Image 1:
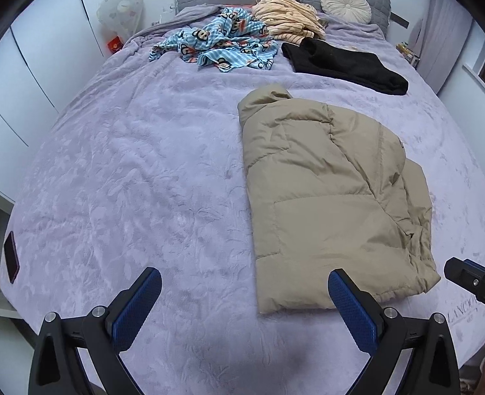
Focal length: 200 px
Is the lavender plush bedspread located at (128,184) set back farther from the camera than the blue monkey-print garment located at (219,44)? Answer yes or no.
no

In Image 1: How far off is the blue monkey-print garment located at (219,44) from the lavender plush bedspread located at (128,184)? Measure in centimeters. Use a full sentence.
In the real scene, the lavender plush bedspread located at (128,184) and the blue monkey-print garment located at (219,44) are separated by 56.6cm, point to point.

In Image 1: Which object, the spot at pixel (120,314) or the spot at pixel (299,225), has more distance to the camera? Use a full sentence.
Comparing the spot at pixel (120,314) with the spot at pixel (299,225), the object at greater depth is the spot at pixel (299,225).

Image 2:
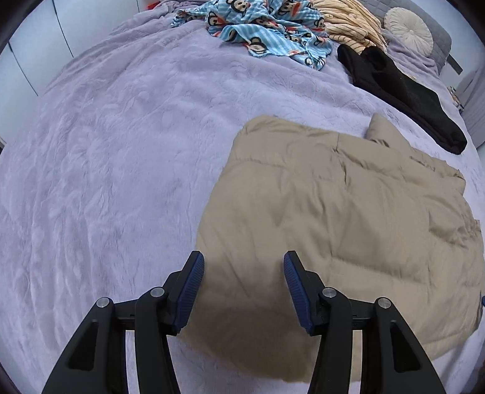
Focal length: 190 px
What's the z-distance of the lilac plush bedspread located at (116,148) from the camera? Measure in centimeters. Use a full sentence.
The lilac plush bedspread located at (116,148) sits 21.7cm from the camera.

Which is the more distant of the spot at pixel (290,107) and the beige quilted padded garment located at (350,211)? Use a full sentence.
Given the spot at pixel (290,107) and the beige quilted padded garment located at (350,211), the farther one from the lens is the spot at pixel (290,107).

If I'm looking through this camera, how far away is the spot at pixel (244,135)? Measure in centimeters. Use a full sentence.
Looking through the camera, the spot at pixel (244,135) is about 19.4cm away.

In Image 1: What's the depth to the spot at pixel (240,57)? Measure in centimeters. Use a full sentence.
The spot at pixel (240,57) appears at a camera distance of 52.2cm.

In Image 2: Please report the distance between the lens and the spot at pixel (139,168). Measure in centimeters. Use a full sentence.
The estimated depth of the spot at pixel (139,168) from the camera is 20.7cm.

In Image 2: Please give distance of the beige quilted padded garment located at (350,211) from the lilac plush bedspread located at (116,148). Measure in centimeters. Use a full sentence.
The vector from the beige quilted padded garment located at (350,211) to the lilac plush bedspread located at (116,148) has a length of 28.0cm.

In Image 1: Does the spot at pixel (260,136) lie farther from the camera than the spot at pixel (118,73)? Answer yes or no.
no

